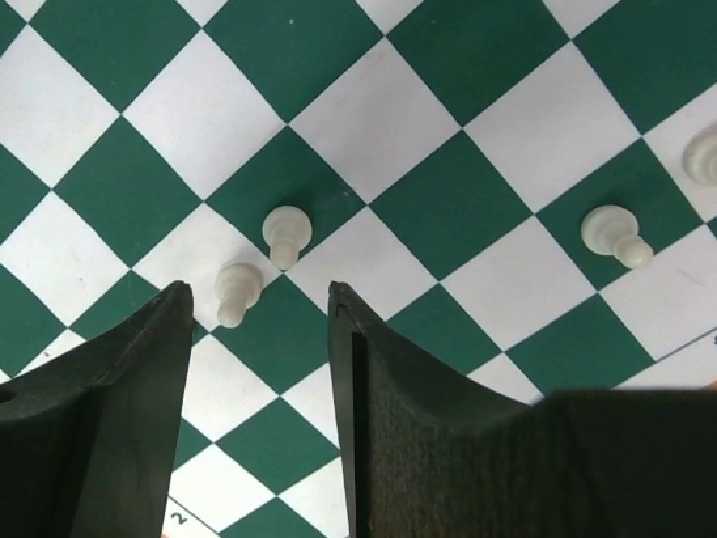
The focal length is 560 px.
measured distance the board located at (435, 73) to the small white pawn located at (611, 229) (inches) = 2.8
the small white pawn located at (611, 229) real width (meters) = 0.014
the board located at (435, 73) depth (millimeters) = 161
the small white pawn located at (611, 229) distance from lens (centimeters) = 16.8
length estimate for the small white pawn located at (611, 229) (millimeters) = 22
